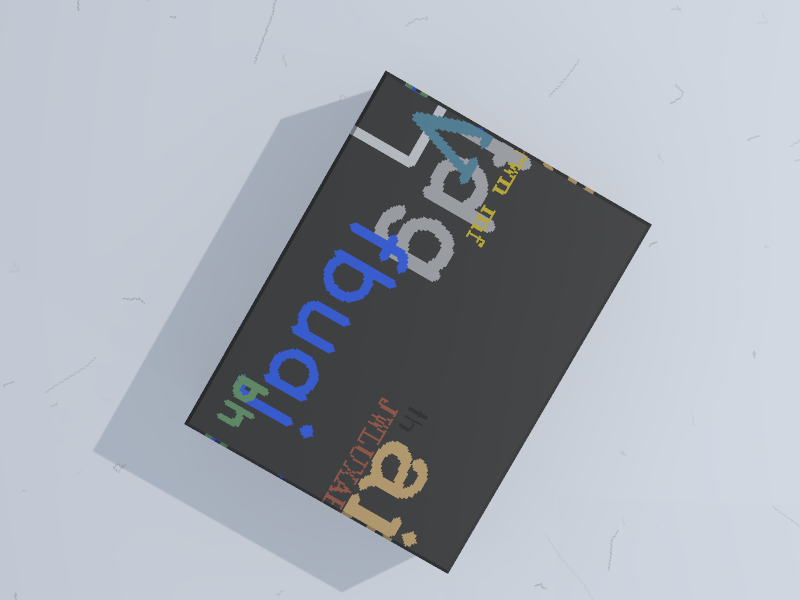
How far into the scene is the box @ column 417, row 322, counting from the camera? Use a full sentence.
The camera's distance to the box @ column 417, row 322 comes out to 0.273m.
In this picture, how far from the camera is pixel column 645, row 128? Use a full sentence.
In this image, the depth of pixel column 645, row 128 is roughly 0.299m.
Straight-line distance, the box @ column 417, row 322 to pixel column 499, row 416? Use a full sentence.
The box @ column 417, row 322 and pixel column 499, row 416 are 0.025m apart.
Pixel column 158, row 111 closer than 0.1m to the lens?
no
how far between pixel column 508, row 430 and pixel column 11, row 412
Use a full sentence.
The estimated distance from pixel column 11, row 412 to pixel column 508, row 430 is 0.113m.
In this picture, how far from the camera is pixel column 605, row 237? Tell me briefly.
The camera is separated from pixel column 605, row 237 by 0.272m.
